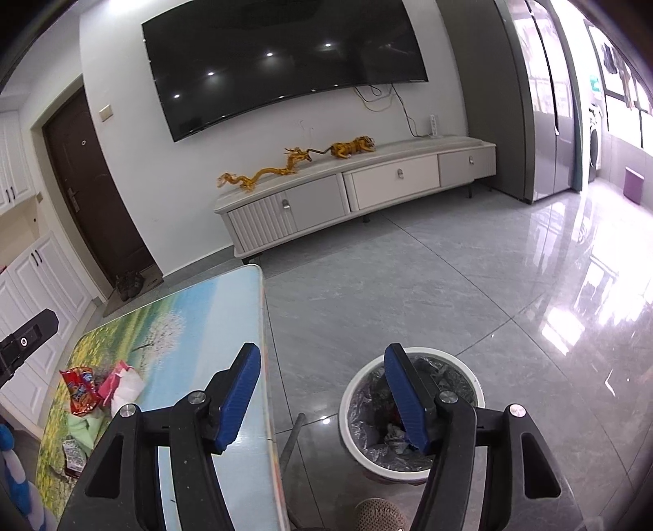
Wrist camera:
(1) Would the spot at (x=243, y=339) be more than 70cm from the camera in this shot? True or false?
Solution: False.
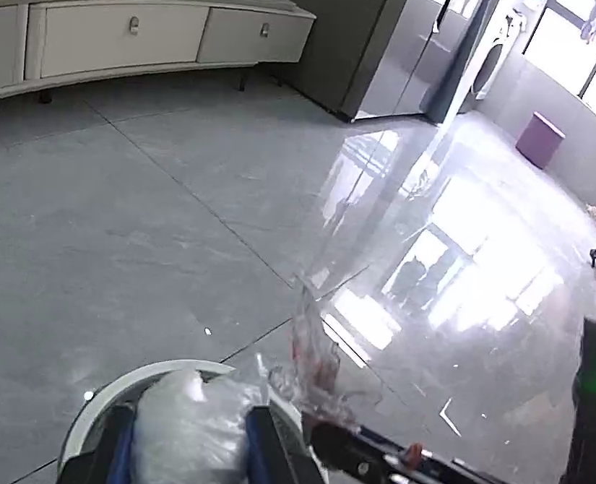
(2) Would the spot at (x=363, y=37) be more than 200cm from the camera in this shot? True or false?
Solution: False.
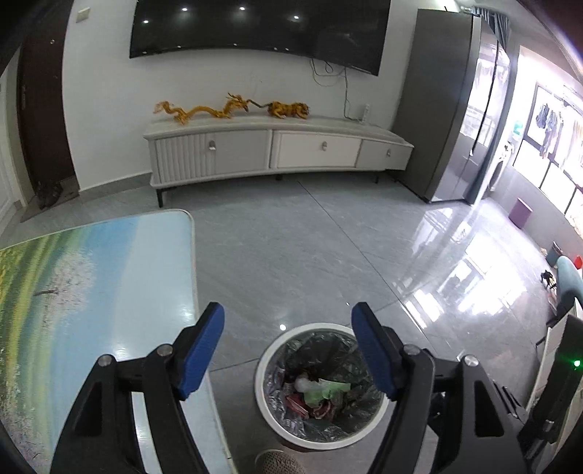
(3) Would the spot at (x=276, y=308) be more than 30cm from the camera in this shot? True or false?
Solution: True.
